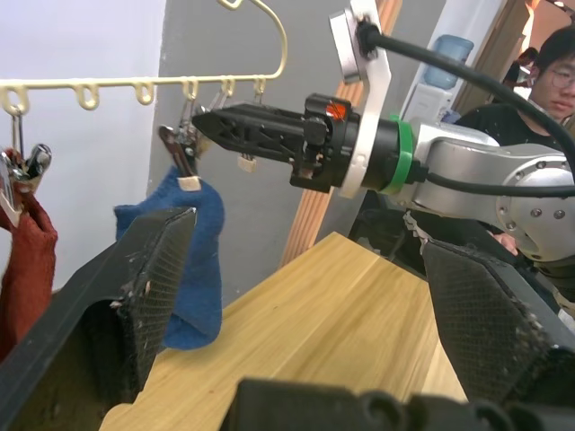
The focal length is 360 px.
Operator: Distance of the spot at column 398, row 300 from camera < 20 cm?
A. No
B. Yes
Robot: A
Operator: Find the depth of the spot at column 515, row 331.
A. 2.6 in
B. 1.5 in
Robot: A
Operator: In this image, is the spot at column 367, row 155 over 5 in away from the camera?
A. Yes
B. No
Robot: A
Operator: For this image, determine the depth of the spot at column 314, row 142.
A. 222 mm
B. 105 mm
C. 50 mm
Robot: A
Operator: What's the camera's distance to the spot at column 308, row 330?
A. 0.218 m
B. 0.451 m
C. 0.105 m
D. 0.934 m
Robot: B
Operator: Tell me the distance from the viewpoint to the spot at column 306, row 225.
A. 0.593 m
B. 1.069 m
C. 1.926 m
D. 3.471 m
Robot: A
